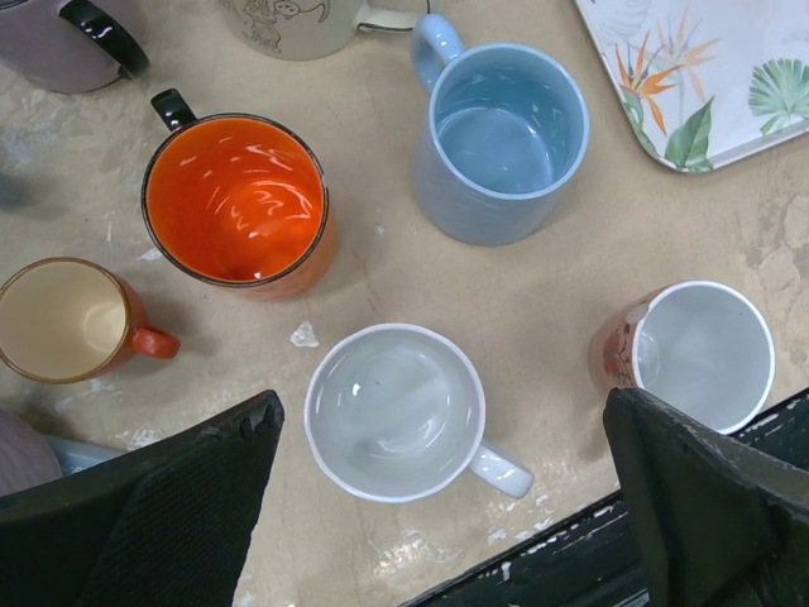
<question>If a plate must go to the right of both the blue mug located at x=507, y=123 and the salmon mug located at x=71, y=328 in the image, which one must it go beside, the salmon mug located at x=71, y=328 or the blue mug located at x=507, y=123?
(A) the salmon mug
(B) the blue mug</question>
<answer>(B) the blue mug</answer>
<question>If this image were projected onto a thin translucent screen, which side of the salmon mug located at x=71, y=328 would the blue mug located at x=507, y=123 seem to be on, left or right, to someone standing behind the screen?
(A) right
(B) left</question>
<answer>(B) left</answer>
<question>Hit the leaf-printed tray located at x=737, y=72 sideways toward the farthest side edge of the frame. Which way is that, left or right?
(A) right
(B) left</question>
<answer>(B) left</answer>
